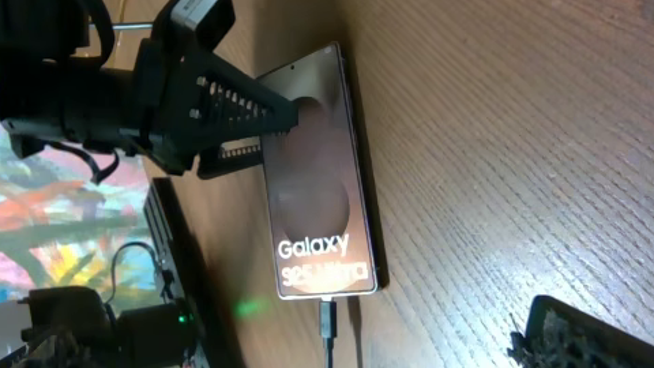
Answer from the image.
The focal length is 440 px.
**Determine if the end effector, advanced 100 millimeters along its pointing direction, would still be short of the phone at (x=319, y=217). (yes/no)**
Yes.

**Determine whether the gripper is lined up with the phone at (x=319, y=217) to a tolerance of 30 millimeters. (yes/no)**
No.

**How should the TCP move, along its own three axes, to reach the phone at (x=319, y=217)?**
Right 21 millimeters / down 69 millimeters / forward 186 millimeters.

